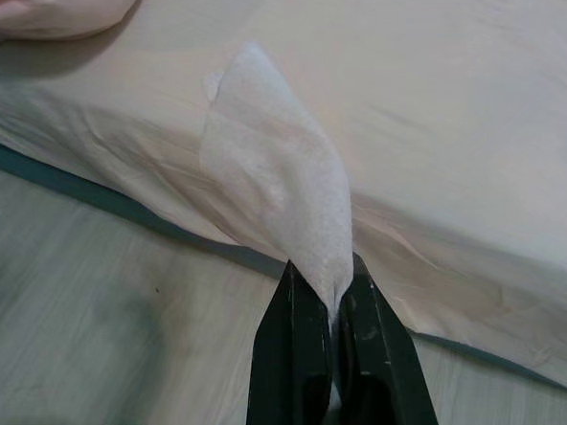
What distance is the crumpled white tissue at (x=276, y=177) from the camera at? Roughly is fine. 3 inches
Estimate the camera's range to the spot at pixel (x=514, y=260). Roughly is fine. 15 inches
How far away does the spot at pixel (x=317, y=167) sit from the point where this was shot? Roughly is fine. 3 inches
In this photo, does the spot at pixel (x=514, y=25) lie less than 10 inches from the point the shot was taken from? No
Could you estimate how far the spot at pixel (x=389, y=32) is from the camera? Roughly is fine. 18 inches
